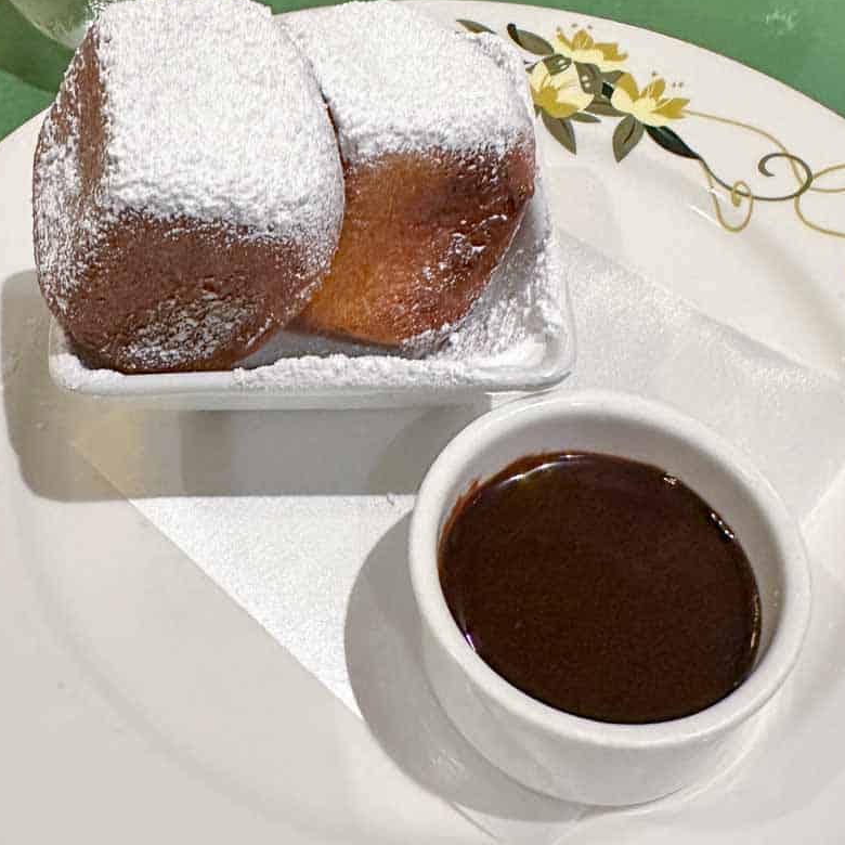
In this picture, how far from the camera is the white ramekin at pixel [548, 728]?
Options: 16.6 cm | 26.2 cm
26.2 cm

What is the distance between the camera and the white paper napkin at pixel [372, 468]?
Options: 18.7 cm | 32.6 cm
32.6 cm

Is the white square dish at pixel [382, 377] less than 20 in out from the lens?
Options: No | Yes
Yes

